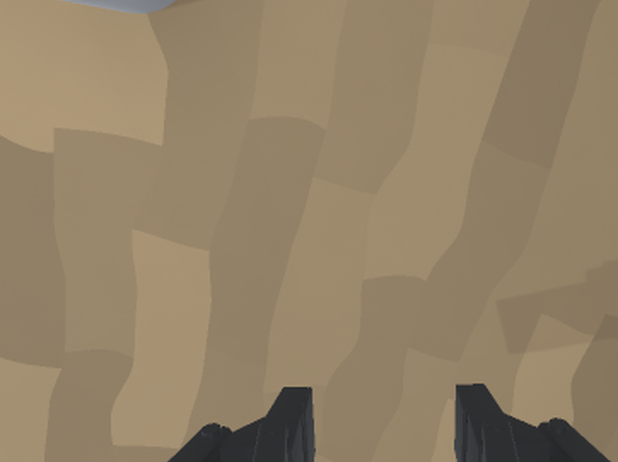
**Question:** Give the along-axis distance from the fingertip plane to the point at (29,285). In inches, please.
**Answer:** 0.8 inches.

**Question:** gripper-frame offset to the point at (258,193) in inches?
**Answer:** Left 1.6 inches, up 2.5 inches, forward 1.0 inches.

**Question:** Q: in the tool frame, how should the end effector translate to align with the point at (29,285) in inches?
**Answer:** Left 4.5 inches, up 1.4 inches.

